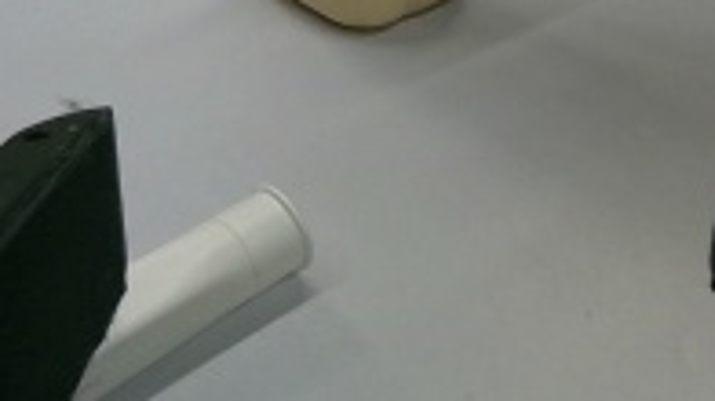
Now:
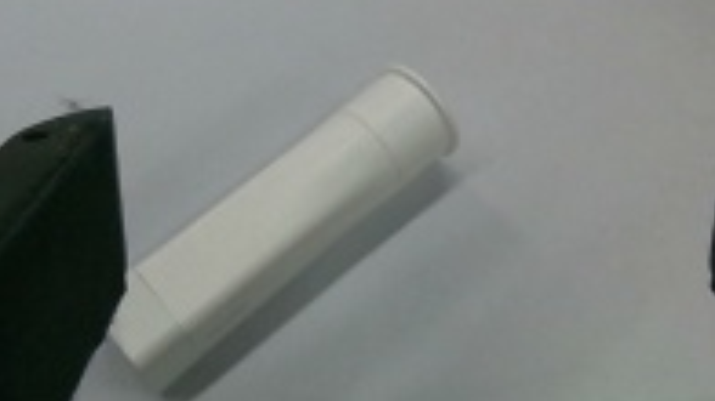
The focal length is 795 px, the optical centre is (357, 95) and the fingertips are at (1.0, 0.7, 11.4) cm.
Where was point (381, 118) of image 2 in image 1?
[246, 225]
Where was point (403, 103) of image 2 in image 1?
[267, 216]
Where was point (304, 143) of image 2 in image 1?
[174, 243]
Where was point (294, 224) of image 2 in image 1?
[153, 306]
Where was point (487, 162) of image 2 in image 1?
[338, 280]
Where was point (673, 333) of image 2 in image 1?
out of view
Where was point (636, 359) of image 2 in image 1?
out of view
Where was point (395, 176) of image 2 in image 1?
[253, 278]
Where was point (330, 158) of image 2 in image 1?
[194, 255]
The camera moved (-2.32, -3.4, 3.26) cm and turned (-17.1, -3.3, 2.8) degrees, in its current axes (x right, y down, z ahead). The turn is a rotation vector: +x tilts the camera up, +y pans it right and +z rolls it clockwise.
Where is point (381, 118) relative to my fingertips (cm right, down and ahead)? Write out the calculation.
In image 1: (246, 225)
Lens distortion: small
Corrected for the turn = (246, 225) rotated by (17.1, 3.3, -2.8) degrees = (294, -10)
Shift in y = -10 - 118 = -128 px
Pixels from centre = -10 - 95 = -105 px
Depth = (focal length · move down - pixels from centre · move ahead) / shift = (795 · (-3.4) - (-105) · 3.26) / (-128) = (-2703 - (-342.3)) / (-128) = -2360.7 / (-128) = 18.4 cm
Right of the camera = (x - centre x) · depth / focal length = (381 - 357) · 18.4 / 795 = 0.6 cm
Down from the camera = (y - centre y) · depth / focal length = (118 - 95) · 18.4 / 795 = 0.5 cm
Offset = (right, down, depth) - fingertips = (0.6, 0.5, 18.4) - (1.0, 0.7, 11.4) = (-0.4, -0.2, 7.0) cm
Between the fingers? no
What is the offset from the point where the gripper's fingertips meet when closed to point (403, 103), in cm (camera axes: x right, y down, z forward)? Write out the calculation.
In image 1: (267, 216)
Lens distortion: small
Corrected for the turn = (267, 216) rotated by (17.1, 3.3, -2.8) degrees = (314, -20)
Shift in y = -20 - 103 = -123 px
Pixels from centre = -20 - 95 = -115 px
Depth = (focal length · move down - pixels from centre · move ahead) / shift = (795 · (-3.4) - (-115) · 3.26) / (-123) = (-2703 - (-374.9)) / (-123) = -2328.1 / (-123) = 18.9 cm
Right of the camera = (x - centre x) · depth / focal length = (403 - 357) · 18.9 / 795 = 1.1 cm
Down from the camera = (y - centre y) · depth / focal length = (103 - 95) · 18.9 / 795 = 0.2 cm
Offset = (right, down, depth) - fingertips = (1.1, 0.2, 18.9) - (1.0, 0.7, 11.4) = (0.1, -0.5, 7.5) cm
Between the fingers? no
